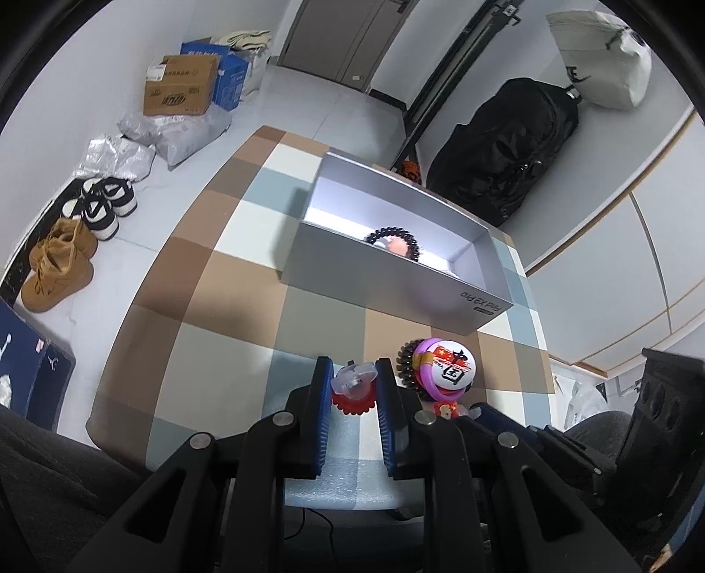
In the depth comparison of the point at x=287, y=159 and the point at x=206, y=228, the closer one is the point at x=206, y=228.
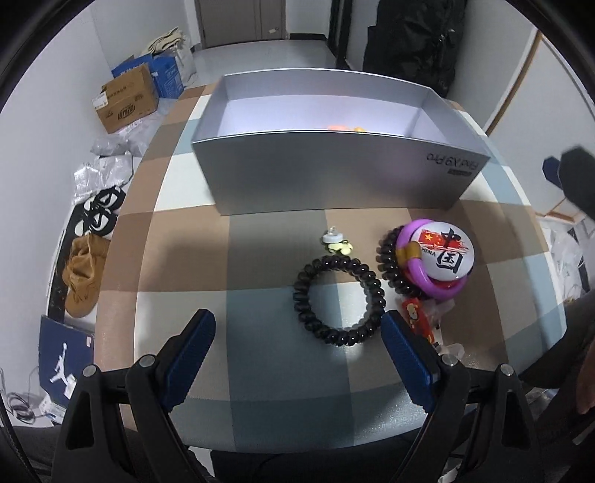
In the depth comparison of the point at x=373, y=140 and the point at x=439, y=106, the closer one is the point at x=373, y=140.
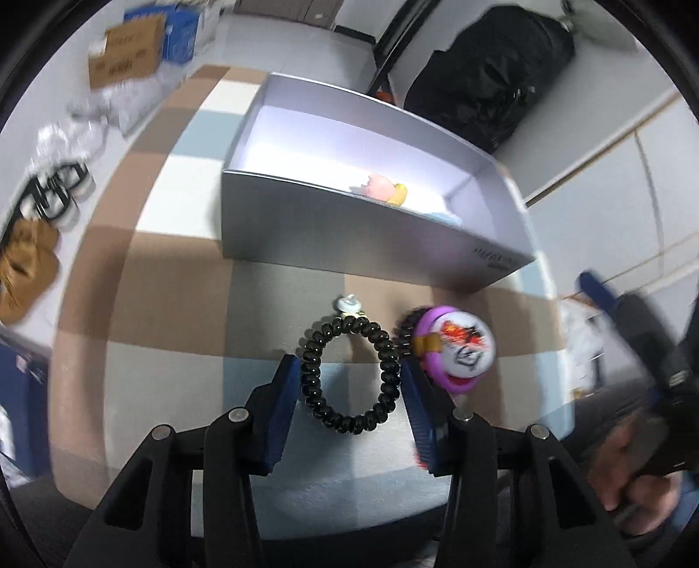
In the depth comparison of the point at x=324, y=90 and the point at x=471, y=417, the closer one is the point at x=471, y=417.
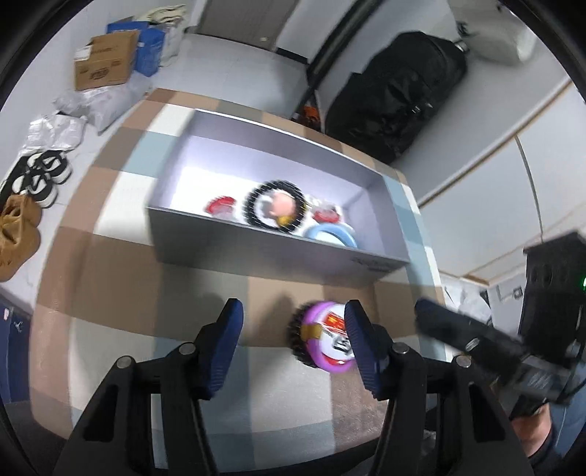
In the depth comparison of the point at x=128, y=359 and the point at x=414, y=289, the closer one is the point at x=128, y=359.
